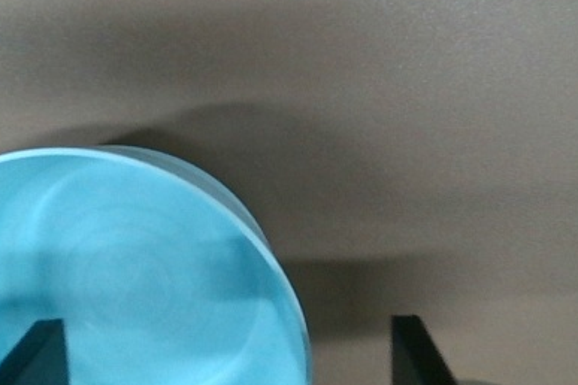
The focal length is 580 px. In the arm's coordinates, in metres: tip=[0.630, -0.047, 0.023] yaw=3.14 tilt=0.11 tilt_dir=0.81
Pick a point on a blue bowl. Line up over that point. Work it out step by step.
Blue bowl: pixel (87, 323)
Going straight down, the gripper lands at: (240, 287)
Error right in the picture ≈ -0.053 m
Error up in the picture ≈ -0.013 m
Picture right, in the arm's axes = (cos(yaw), sin(yaw)) = (cos(3.14), sin(3.14)) = (-1.000, 0.002)
Picture up, in the arm's axes = (-sin(yaw), cos(yaw)) = (-0.002, -1.000)
Move = error right · picture right + error up · picture up = -0.053 · (-1.000, 0.002) + (-0.013) · (-0.002, -1.000) = (0.053, 0.013) m
Target = tip + move = (0.630, -0.047) + (0.053, 0.013) = (0.683, -0.034) m
Length of the move = √(0.053² + 0.013²) = 0.055 m
Lined up before the move (within 0.02 m)? 0.055 ≥ 0.02, so no
